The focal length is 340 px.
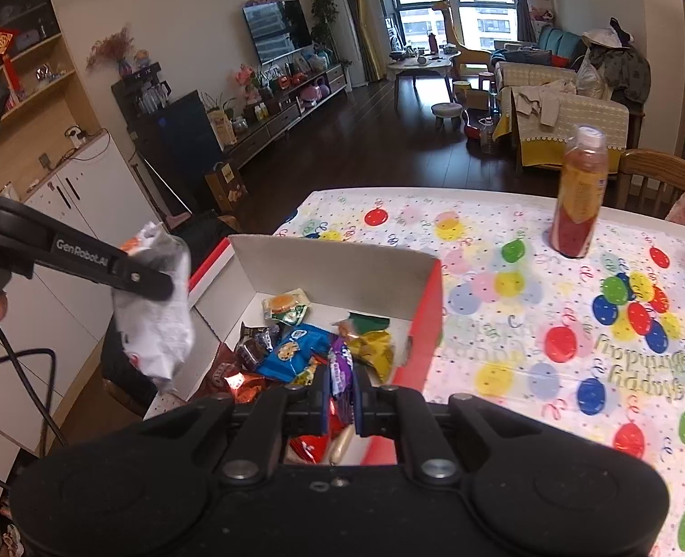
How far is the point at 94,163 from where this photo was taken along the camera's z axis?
1372 mm

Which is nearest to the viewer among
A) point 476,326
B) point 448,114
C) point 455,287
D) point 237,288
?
point 476,326

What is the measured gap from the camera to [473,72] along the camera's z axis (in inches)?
137.80

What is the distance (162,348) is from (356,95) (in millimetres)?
4338

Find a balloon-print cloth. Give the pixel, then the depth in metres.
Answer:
(552, 311), 0.351 metres

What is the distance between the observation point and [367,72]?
13.321ft

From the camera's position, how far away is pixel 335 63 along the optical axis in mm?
3702

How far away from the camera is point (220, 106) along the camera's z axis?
8.255ft

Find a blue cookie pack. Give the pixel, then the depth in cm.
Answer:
[294,352], 34.9 cm

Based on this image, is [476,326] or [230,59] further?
[230,59]

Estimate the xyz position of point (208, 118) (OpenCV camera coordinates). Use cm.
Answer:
(-93.9, -113.6, 205.3)

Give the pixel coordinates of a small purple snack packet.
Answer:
(340,365)

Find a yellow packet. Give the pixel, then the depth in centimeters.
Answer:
(378, 352), 32.6 centimeters

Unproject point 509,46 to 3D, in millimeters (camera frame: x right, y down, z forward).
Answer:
(1978, -2803, 2947)

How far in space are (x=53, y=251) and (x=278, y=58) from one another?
12.597ft

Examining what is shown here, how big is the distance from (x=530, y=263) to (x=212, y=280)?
42.5cm

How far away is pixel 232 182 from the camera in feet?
7.34

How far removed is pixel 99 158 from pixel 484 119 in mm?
2423

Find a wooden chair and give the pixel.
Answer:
[655, 175]

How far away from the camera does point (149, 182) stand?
2036 millimetres

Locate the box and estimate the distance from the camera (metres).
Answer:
(330,270), 0.392 metres

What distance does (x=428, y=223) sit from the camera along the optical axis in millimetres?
520

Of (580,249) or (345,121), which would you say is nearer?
(580,249)
